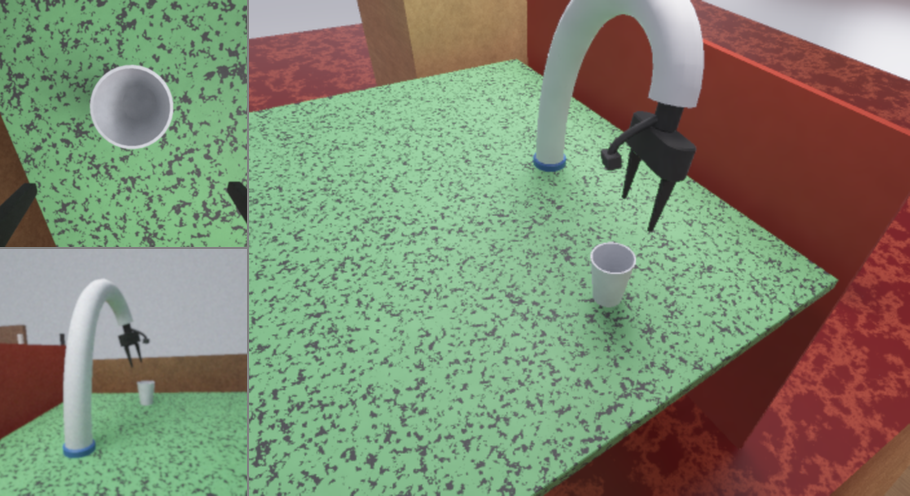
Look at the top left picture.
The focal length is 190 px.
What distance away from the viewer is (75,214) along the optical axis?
1.131 ft

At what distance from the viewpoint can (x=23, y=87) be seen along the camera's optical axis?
32.1 cm

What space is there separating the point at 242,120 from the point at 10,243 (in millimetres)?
699

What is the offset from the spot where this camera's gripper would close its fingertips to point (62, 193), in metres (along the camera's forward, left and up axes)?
(0.236, 0.115, -0.090)

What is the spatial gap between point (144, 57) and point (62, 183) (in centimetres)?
25.8

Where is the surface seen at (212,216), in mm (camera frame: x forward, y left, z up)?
(301, -150, -157)

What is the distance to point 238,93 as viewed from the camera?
0.27 meters

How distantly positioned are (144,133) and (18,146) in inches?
9.53

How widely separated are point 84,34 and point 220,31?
0.662ft

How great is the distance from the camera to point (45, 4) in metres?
0.29

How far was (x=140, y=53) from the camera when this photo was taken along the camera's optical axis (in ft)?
0.92

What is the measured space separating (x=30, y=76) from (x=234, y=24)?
32.4 cm

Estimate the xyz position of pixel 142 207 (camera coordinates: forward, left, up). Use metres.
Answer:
(0.320, -0.034, -0.146)

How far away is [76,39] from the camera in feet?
0.96

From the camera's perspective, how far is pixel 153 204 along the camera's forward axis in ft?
1.04

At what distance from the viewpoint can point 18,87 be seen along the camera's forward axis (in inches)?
12.70

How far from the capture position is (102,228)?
1.116ft

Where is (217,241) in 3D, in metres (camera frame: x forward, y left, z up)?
(0.307, -0.161, -0.202)

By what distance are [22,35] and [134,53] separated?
18.3 cm
